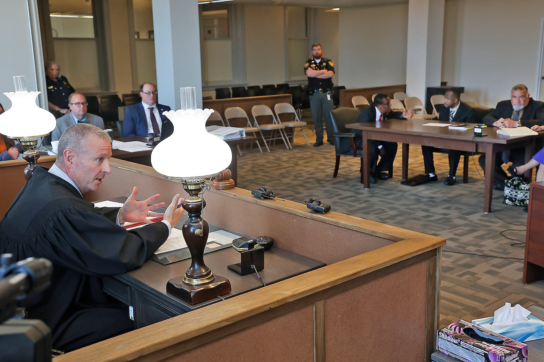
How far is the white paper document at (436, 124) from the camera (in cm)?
667.6
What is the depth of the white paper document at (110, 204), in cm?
323.6
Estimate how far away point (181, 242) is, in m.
2.594
